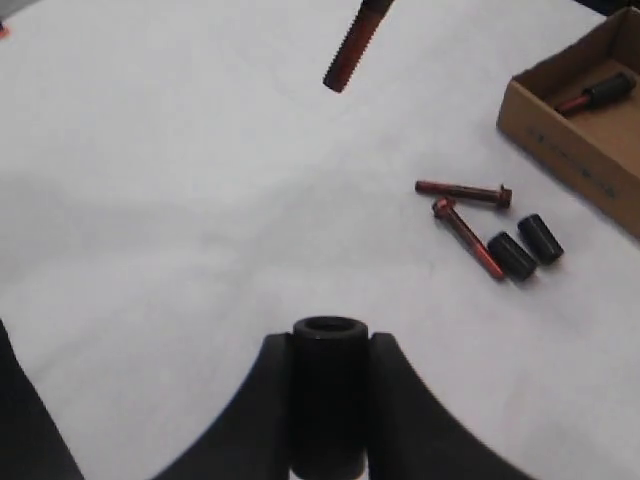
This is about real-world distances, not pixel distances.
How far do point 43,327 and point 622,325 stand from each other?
1.359 feet

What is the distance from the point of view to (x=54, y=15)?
0.56 m

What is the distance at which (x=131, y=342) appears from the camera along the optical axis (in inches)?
14.20

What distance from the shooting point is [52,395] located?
0.35 m

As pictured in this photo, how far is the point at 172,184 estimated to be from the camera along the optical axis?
429mm

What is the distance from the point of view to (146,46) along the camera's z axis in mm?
522

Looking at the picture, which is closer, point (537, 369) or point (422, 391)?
point (422, 391)

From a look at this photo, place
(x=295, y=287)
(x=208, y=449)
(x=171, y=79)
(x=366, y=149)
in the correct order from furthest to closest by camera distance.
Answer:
(x=171, y=79) → (x=366, y=149) → (x=295, y=287) → (x=208, y=449)

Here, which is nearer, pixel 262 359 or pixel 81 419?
pixel 262 359

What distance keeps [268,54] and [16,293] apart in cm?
31.2

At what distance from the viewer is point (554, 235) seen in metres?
0.37

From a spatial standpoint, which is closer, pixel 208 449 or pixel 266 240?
pixel 208 449

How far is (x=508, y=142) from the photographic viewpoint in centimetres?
42.1

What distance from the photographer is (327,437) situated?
0.342 feet

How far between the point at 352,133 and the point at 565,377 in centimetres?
25.2

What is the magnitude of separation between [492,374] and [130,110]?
15.50 inches

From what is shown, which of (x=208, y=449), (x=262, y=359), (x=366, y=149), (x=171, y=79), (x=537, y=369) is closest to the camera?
(x=208, y=449)

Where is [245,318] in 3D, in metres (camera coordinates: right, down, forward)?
(-0.059, 0.073, 0.361)

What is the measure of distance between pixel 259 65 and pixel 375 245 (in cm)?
23.2

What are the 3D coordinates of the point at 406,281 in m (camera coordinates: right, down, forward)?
(0.060, 0.047, 0.364)

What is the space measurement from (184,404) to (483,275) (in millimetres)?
229

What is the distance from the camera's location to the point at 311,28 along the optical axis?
515 millimetres

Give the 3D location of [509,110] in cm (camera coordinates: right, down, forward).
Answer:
(15.0, -8.8, 40.2)
